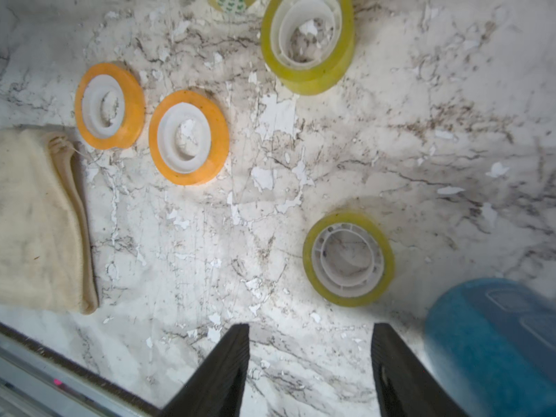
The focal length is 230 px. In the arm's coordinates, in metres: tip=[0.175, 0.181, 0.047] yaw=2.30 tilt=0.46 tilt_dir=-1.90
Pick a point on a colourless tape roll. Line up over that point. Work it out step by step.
Colourless tape roll: at (346, 254)
Going straight down, the gripper lands at: (322, 293)
Offset right in the picture ≈ 0.014 m
Offset up in the picture ≈ 0.023 m
Picture right, in the arm's axes = (cos(yaw), sin(yaw)) = (cos(2.30), sin(2.30)) = (-0.666, 0.746)
Picture up, in the arm's axes = (-sin(yaw), cos(yaw)) = (-0.746, -0.666)
Move = offset right × picture right + offset up × picture up = 0.014 × (-0.666, 0.746) + 0.023 × (-0.746, -0.666) = (-0.026, -0.005) m
Goal = tip + move = (0.175, 0.181) + (-0.026, -0.005) = (0.149, 0.176) m
Distance to move = √((-0.026)² + (-0.005)²) = 0.026 m
Lined up before the move (within 0.02 m)? 0.026 ≥ 0.02, so no
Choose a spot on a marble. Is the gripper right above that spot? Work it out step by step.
Marble: at (469, 136)
Going straight down, the gripper lands at: (322, 293)
Offset right in the picture ≈ 0.072 m
Offset up in the picture ≈ 0.082 m
Picture right, in the arm's axes = (cos(yaw), sin(yaw)) = (cos(2.30), sin(2.30)) = (-0.666, 0.746)
Picture up, in the arm's axes = (-sin(yaw), cos(yaw)) = (-0.746, -0.666)
Move = offset right × picture right + offset up × picture up = 0.072 × (-0.666, 0.746) + 0.082 × (-0.746, -0.666) = (-0.109, -0.001) m
Goal = tip + move = (0.175, 0.181) + (-0.109, -0.001) = (0.066, 0.180) m
Distance to move = √((-0.109)² + (-0.001)²) = 0.109 m
Lined up (within 0.02 m)? 0.109 ≥ 0.02, so no
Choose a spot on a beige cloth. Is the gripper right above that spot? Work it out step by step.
Beige cloth: at (29, 248)
Going straight down, the gripper lands at: (322, 293)
Offset right in the picture ≈ -0.241 m
Offset up in the picture ≈ 0.011 m
Picture right, in the arm's axes = (cos(yaw), sin(yaw)) = (cos(2.30), sin(2.30)) = (-0.666, 0.746)
Picture up, in the arm's axes = (-sin(yaw), cos(yaw)) = (-0.746, -0.666)
Move = offset right × picture right + offset up × picture up = -0.241 × (-0.666, 0.746) + 0.011 × (-0.746, -0.666) = (0.152, -0.187) m
Goal = tip + move = (0.175, 0.181) + (0.152, -0.187) = (0.327, -0.006) m
Distance to move = √(0.152² + (-0.187)²) = 0.241 m
Lined up (within 0.02 m)? 0.241 ≥ 0.02, so no
